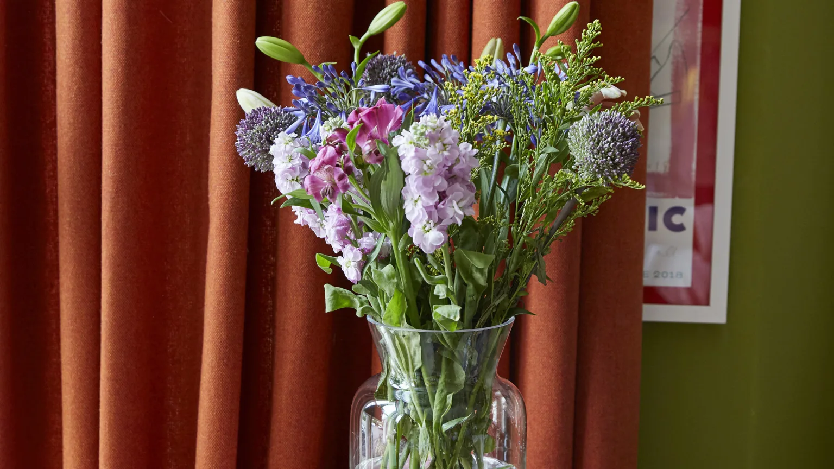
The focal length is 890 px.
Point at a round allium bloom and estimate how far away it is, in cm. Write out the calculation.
Position in the image: (604, 145)
Edge pixels: (574, 158), (639, 132)
Size in the image = √((639 - 574)² + (158 - 132)²) = 70 px
True size ≈ 5.9 cm
Distance = focal length × true size / size in the image = 890 × 5.9 / 70 = 75.0 cm
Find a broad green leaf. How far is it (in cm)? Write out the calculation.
Position in the image: (391, 184)
Edge pixels: (383, 142), (393, 223)
Size in the image = √((393 - 383)² + (223 - 142)²) = 82 px
True size ≈ 6.9 cm
Distance = focal length × true size / size in the image = 890 × 6.9 / 82 = 74.9 cm
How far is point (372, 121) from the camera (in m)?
0.755
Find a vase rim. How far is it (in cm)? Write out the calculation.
Position in the image: (441, 330)
Edge pixels: (368, 321), (513, 322)
Size in the image = √((513 - 368)² + (322 - 321)²) = 145 px
True size ≈ 13.5 cm
Distance = focal length × true size / size in the image = 890 × 13.5 / 145 = 82.9 cm
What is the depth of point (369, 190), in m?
0.764
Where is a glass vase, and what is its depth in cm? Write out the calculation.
Position in the image: (438, 403)
Edge pixels: (351, 408), (523, 401)
Size in the image = √((523 - 351)² + (408 - 401)²) = 172 px
True size ≈ 15.8 cm
Distance = focal length × true size / size in the image = 890 × 15.8 / 172 = 81.8 cm
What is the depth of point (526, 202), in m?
0.802
